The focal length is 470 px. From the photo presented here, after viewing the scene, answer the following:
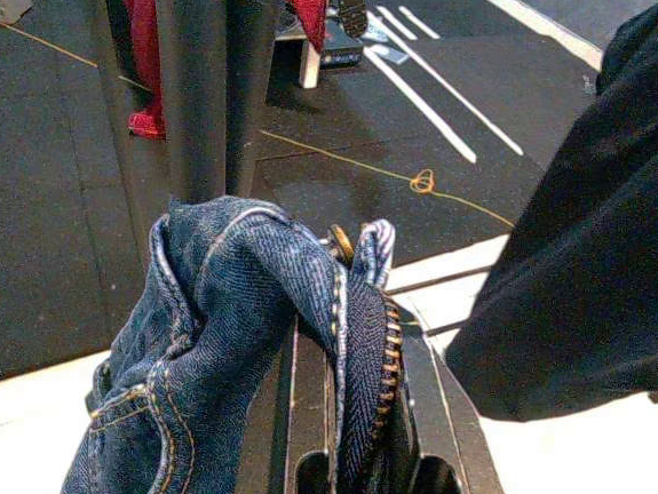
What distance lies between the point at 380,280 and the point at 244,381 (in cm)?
4.0

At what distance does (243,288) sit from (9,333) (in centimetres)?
94.4

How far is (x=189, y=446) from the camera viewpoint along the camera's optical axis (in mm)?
108

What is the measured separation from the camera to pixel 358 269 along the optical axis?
0.295ft

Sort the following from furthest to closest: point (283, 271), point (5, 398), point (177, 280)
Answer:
point (5, 398)
point (177, 280)
point (283, 271)

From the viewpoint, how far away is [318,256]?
8.6cm

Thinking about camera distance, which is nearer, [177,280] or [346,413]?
[346,413]

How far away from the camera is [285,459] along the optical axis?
0.204 ft

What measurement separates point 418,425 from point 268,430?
0.022 meters

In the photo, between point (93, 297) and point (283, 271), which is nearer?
point (283, 271)

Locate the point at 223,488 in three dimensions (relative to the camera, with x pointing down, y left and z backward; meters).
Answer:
(0.057, 0.025, -0.109)

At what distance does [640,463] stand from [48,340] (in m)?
1.145

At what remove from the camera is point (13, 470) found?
701 millimetres

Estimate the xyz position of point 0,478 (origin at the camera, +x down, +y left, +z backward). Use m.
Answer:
(0.351, 0.497, -0.691)

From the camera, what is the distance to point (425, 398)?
71mm

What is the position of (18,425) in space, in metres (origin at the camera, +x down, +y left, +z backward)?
(0.291, 0.503, -0.742)

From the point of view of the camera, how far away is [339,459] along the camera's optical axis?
0.072 meters

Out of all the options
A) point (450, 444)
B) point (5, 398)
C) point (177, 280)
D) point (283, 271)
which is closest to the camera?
point (450, 444)

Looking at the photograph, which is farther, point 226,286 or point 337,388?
point 226,286

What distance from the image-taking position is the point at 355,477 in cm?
7.4

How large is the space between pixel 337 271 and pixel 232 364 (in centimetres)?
3.6

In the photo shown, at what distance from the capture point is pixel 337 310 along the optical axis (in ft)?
0.258
